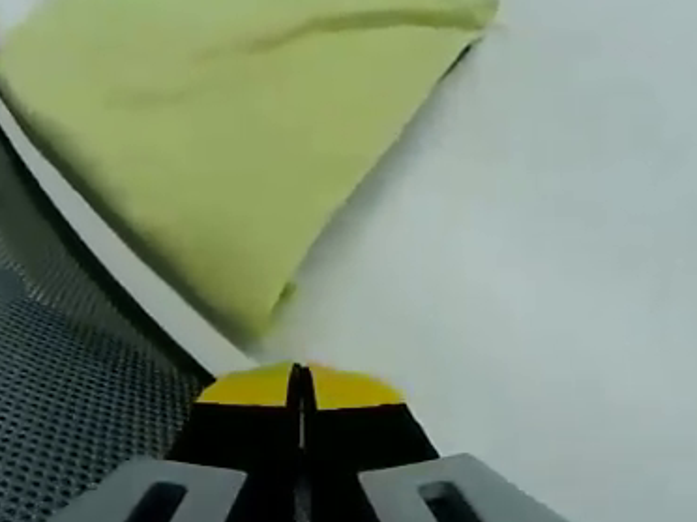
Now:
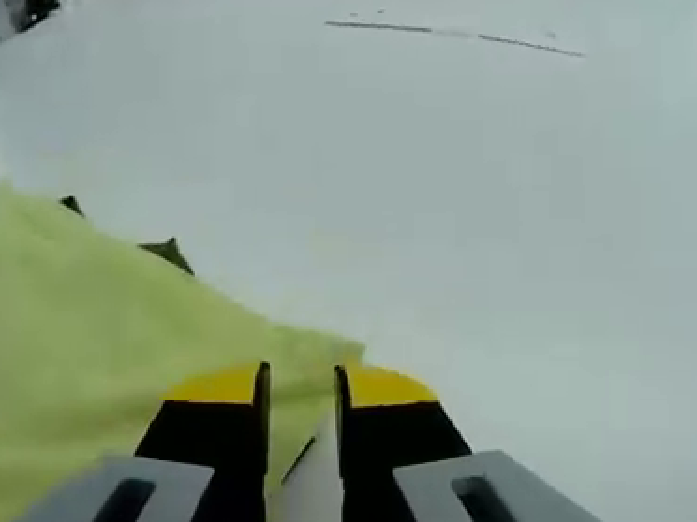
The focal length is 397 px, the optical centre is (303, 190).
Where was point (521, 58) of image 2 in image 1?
out of view
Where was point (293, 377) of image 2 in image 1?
[450, 13]
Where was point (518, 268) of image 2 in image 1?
[593, 8]
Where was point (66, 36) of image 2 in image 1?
out of view
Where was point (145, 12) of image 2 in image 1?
out of view
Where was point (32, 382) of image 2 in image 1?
[193, 41]
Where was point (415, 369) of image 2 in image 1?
[532, 32]
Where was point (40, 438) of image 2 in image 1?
[201, 75]
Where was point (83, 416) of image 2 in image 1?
[255, 49]
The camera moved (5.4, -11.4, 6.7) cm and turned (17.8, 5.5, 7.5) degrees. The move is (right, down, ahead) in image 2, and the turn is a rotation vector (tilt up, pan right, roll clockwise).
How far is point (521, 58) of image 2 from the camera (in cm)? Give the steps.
In image 1: out of view, so can't triangulate
Depth by eye: about 31.2 cm
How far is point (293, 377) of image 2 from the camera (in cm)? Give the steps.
In image 1: (450, 13)
Lens distortion: too large to triangulate
Depth by eye: about 14.5 cm
